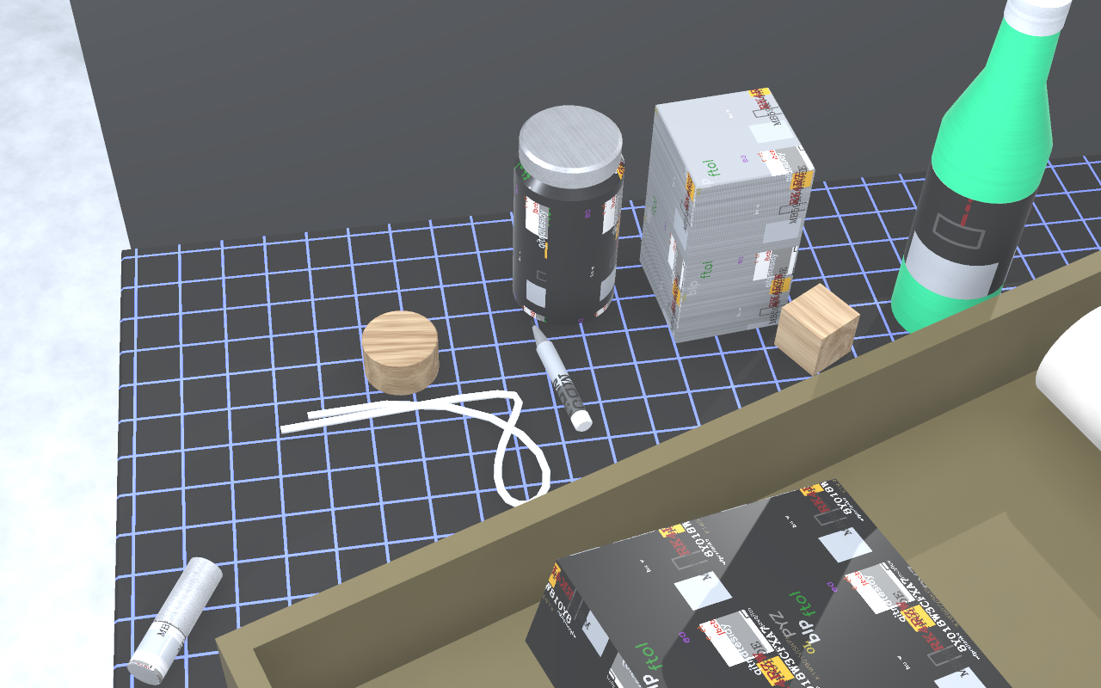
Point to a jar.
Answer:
[567, 214]

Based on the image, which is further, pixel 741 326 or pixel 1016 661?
pixel 741 326

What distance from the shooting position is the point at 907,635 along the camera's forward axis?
0.693 meters

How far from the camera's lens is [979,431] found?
858mm

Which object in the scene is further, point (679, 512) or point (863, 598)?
point (679, 512)

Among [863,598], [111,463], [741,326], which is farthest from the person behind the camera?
[111,463]

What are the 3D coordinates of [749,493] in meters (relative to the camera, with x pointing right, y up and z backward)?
(0.106, -0.080, -0.811)

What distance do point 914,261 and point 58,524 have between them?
1.112 meters

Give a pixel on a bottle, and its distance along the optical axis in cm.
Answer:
(982, 174), 80.7 cm

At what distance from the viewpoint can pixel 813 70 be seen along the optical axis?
1.050 m

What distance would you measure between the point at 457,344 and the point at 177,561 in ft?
0.681

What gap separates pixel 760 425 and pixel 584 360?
0.153 m

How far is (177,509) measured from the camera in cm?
81.0

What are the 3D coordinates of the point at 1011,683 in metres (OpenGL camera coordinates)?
(0.228, -0.168, -0.751)

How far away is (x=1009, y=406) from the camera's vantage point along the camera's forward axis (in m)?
0.871

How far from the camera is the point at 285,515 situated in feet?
2.655

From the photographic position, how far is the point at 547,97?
3.372 ft

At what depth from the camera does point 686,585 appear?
0.682 meters

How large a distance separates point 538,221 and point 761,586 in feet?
0.837
